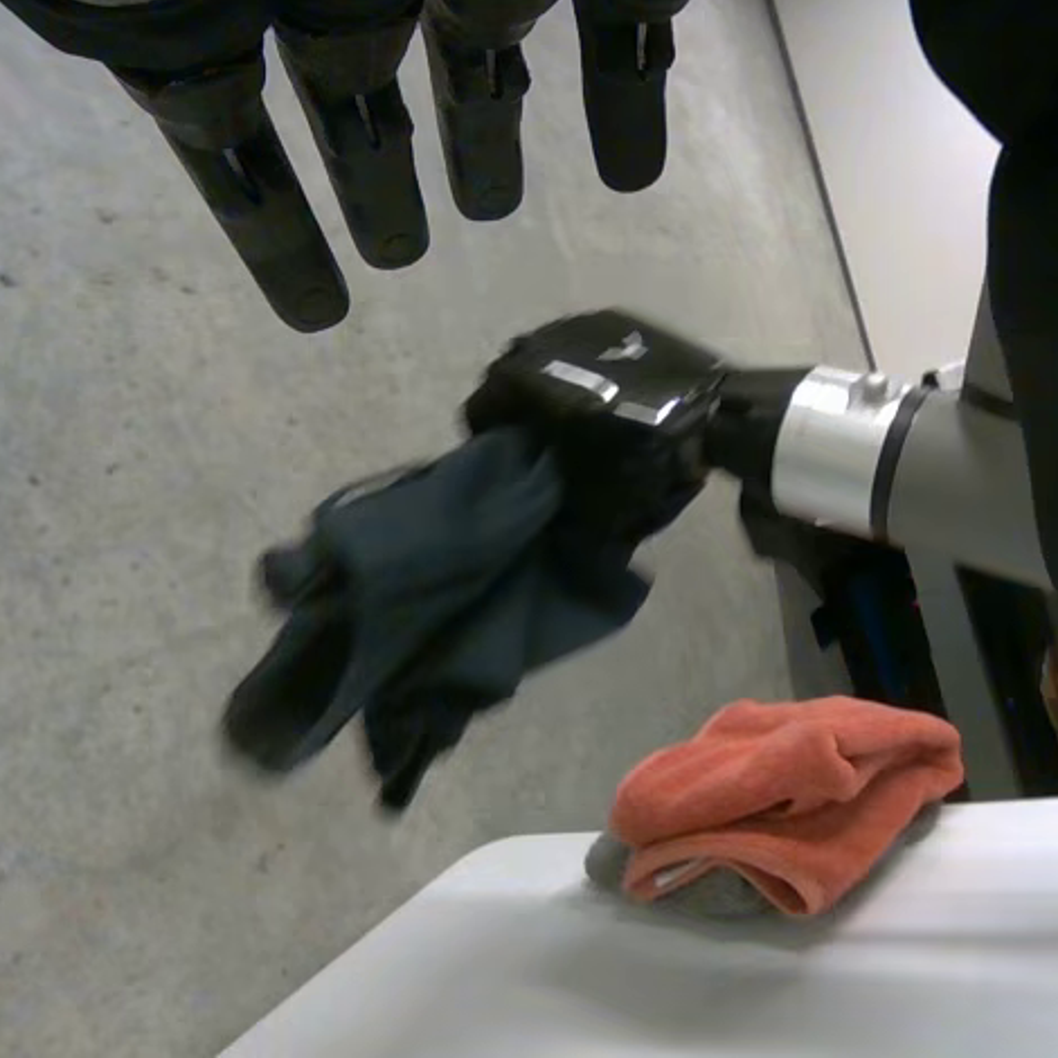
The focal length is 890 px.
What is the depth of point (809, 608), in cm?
186.9
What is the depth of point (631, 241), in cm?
152.3
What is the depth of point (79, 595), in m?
0.643
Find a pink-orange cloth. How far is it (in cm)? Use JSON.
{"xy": [791, 793], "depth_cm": 56.9}
